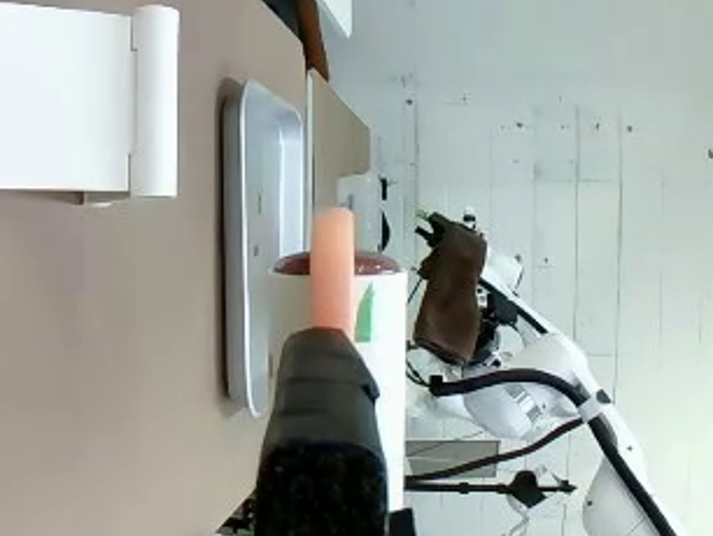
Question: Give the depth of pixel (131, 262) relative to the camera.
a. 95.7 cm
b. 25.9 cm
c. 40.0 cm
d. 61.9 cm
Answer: d

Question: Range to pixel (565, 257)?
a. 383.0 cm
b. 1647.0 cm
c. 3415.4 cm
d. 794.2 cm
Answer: a

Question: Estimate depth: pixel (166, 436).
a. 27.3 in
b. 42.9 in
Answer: a

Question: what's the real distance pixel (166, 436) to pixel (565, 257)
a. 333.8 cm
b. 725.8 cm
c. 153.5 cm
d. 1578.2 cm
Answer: a

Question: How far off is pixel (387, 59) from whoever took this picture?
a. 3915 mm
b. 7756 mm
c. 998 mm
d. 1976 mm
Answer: a

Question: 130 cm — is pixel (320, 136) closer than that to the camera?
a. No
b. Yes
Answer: a

